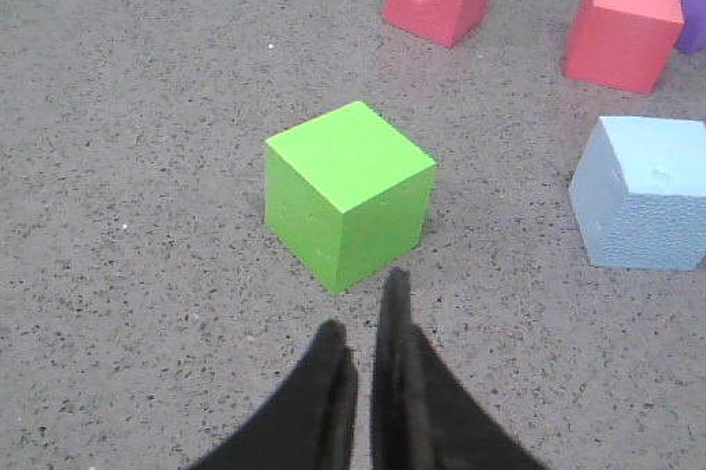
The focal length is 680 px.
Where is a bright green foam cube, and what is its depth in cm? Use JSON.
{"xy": [347, 180], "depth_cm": 31.4}
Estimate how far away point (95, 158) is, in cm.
39.3
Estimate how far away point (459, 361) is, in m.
0.326
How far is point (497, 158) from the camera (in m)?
0.433
